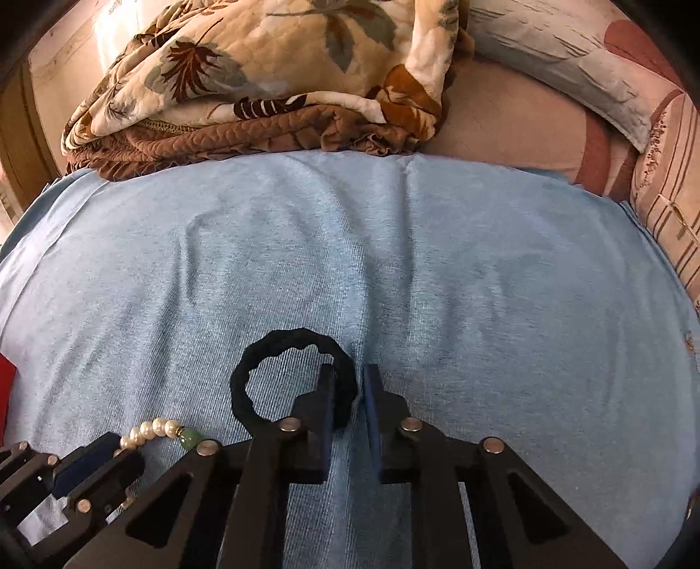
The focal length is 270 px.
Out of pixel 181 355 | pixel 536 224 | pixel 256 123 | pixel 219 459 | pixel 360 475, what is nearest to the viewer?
pixel 219 459

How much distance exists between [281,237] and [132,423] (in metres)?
0.155

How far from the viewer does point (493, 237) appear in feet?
0.602

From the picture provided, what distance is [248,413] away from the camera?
107 millimetres

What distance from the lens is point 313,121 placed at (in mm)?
257

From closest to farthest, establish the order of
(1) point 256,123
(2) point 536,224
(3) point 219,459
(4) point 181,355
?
(3) point 219,459, (4) point 181,355, (2) point 536,224, (1) point 256,123

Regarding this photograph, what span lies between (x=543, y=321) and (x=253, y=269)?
0.190 m

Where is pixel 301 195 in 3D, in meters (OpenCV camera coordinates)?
(-0.037, -0.089, 0.210)

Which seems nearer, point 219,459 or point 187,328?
point 219,459

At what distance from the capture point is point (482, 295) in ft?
0.495

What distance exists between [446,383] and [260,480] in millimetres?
97

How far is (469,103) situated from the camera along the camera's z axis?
24.0 cm

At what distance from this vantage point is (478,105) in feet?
0.785

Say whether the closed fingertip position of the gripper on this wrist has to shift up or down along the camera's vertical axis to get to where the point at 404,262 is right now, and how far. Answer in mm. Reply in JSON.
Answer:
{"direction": "up", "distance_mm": 61}

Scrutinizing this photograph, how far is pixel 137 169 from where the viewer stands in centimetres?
28.6

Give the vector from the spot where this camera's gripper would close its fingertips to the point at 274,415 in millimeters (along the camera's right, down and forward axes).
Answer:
(-34, 16, -16)

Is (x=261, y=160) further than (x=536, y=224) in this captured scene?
Yes

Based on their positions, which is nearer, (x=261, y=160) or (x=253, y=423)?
(x=253, y=423)

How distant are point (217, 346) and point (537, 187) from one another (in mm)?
362

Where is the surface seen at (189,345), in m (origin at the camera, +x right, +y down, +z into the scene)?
(-0.088, 0.024, 0.133)

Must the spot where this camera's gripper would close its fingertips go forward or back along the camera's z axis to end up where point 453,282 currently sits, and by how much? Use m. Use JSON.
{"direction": "forward", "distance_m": 0.028}

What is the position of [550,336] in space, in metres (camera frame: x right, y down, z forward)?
(0.129, 0.022, 0.132)

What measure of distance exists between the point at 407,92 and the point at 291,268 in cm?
24.7

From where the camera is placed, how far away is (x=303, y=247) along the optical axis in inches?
6.84

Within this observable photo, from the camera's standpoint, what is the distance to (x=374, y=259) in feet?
0.534

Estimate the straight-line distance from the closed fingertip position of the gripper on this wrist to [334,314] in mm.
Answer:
33

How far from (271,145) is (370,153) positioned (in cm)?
12.1
